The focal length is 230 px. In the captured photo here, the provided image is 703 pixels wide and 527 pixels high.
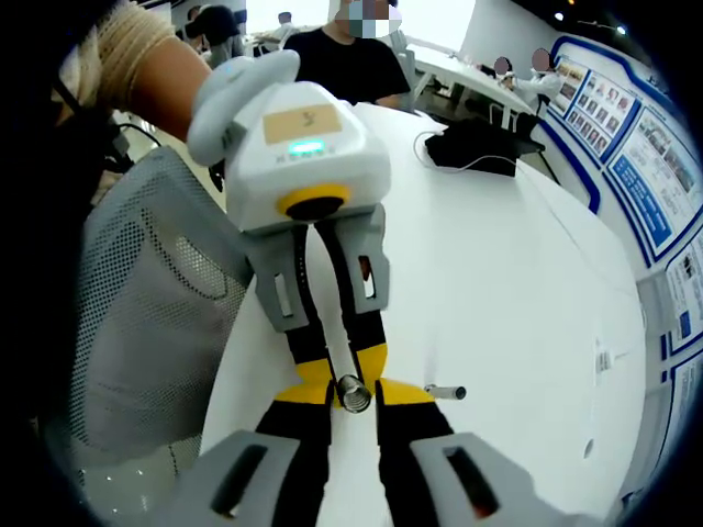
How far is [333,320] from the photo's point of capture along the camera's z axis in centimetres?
22.4

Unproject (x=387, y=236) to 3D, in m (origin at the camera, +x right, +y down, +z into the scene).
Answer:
(0.038, -0.042, 0.279)

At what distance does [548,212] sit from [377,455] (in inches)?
21.91

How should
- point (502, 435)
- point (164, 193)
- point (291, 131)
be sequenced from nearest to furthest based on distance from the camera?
point (291, 131) < point (164, 193) < point (502, 435)

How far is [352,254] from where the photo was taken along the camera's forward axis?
13.4 centimetres

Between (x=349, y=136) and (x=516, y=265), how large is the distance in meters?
0.33

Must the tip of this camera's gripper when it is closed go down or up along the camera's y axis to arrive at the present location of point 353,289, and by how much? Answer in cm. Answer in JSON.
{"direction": "up", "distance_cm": 5.1}

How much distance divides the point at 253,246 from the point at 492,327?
10.40 inches

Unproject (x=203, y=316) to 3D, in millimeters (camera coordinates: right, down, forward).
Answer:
(-202, 61, 255)

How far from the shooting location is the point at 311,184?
70mm

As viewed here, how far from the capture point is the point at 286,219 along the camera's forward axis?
9.6 centimetres

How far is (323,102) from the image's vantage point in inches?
2.66

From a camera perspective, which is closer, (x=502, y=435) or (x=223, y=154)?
(x=223, y=154)

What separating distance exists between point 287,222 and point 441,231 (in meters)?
0.23

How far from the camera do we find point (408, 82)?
76.0 centimetres

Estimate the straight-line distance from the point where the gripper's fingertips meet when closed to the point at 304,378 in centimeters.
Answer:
3.8

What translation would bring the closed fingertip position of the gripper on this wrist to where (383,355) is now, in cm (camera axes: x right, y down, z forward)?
(1.4, -0.8, 1.5)

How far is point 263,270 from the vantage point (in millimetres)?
125

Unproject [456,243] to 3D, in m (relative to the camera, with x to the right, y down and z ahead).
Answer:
(0.135, -0.037, 0.289)

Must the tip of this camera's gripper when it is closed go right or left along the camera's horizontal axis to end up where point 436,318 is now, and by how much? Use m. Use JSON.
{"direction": "right", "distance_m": 0.084}

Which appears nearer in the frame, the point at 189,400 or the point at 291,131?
the point at 291,131

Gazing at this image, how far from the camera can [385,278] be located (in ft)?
0.46

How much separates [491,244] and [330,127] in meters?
0.31

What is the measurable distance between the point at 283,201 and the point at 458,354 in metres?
0.23

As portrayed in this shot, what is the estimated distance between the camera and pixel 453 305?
9.67 inches

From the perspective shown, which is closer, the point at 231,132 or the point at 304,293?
the point at 231,132

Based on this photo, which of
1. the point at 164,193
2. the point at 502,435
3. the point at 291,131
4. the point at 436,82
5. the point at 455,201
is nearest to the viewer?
the point at 291,131
